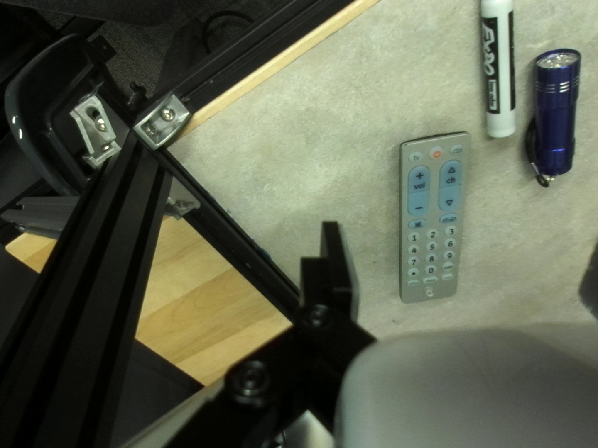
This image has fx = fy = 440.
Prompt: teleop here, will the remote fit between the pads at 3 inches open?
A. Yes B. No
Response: A. Yes

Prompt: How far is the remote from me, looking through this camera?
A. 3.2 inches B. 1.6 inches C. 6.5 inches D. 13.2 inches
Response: D. 13.2 inches

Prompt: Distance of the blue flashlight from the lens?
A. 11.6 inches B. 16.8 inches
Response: A. 11.6 inches

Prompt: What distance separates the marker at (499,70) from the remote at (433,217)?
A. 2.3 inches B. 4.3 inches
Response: B. 4.3 inches

